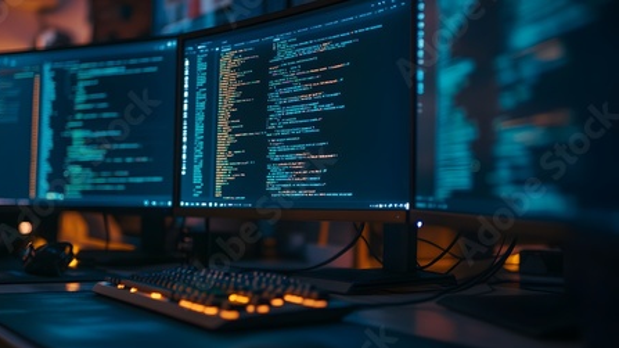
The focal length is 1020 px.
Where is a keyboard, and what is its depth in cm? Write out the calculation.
Pixel: (223, 297)
Opposite edges: (93, 289), (348, 308)
Apparent span = sqrt((348 - 93)^2 + (308 - 289)^2) = 256 px
Real span: about 34.9 cm
Distance = focal length * real span / apparent span = 1020 * 34.9 / 256 = 139.1 cm
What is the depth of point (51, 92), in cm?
222.4
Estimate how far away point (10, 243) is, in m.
2.249
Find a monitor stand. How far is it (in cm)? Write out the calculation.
Pixel: (387, 273)
Opposite edges: (295, 276), (450, 275)
Apparent span = sqrt((450 - 295)^2 + (276 - 275)^2) = 155 px
Real span: about 26.3 cm
Distance = focal length * real span / apparent span = 1020 * 26.3 / 155 = 173.1 cm
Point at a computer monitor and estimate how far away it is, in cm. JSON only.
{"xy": [81, 128], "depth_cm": 218.1}
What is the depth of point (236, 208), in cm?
189.7
